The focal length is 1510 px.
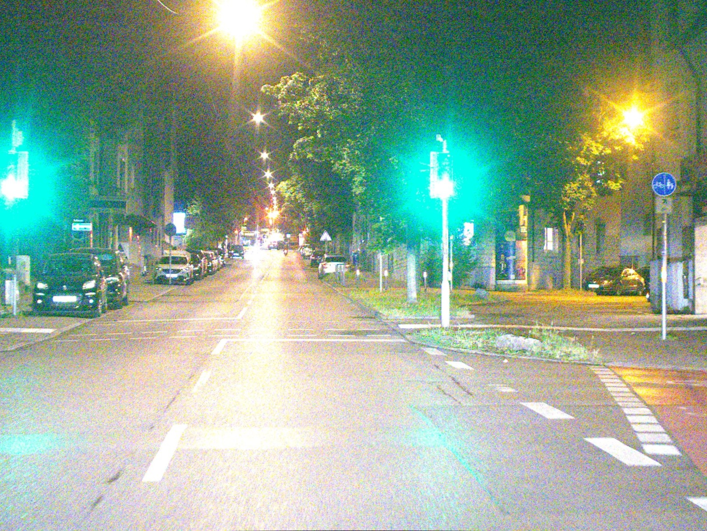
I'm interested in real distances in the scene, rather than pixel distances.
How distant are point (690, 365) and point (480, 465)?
466 inches

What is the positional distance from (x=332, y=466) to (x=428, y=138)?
24.1 meters

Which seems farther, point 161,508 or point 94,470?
point 94,470

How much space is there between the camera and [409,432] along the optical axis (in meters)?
13.0

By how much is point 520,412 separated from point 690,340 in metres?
13.1

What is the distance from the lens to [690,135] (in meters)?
46.2

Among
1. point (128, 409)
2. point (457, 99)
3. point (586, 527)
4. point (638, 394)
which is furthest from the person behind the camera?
point (457, 99)

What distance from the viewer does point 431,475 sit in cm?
1049

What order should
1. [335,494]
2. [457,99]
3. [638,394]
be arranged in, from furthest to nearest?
[457,99] → [638,394] → [335,494]

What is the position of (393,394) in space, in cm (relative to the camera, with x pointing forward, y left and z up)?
(1660, -44, -141)

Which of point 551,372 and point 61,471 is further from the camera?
point 551,372

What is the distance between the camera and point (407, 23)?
3963 centimetres

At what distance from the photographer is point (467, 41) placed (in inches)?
1527

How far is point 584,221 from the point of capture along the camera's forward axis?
7050 centimetres

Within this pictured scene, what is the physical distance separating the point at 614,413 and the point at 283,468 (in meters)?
4.77

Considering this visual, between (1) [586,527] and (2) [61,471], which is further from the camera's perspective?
(2) [61,471]

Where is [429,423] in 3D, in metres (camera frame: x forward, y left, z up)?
(13.83, -0.70, -1.43)

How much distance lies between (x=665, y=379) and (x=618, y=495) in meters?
9.95

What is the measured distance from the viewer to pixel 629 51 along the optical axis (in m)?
67.5

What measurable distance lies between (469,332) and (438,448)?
1646 cm

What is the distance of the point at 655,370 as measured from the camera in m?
21.5

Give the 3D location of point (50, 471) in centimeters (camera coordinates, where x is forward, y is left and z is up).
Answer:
(1069, 214, -144)

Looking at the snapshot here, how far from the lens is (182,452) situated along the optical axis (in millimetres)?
11562
